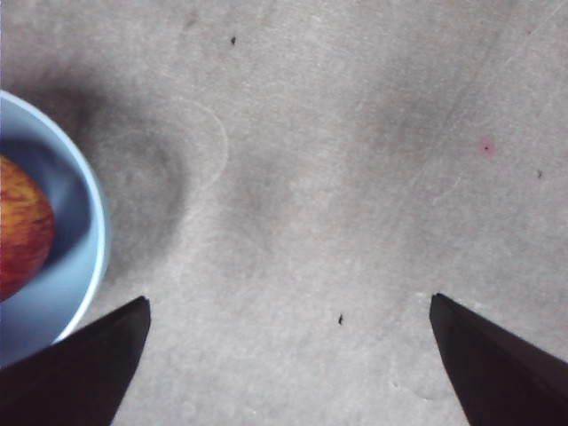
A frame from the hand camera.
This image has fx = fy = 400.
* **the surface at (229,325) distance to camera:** 9 inches
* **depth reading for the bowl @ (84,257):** 8 inches
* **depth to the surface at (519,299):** 10 inches
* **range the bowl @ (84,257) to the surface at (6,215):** 2 inches
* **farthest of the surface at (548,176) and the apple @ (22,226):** the surface at (548,176)
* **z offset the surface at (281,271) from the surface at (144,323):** 4 inches
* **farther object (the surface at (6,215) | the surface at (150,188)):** the surface at (150,188)
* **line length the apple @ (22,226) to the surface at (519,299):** 10 inches
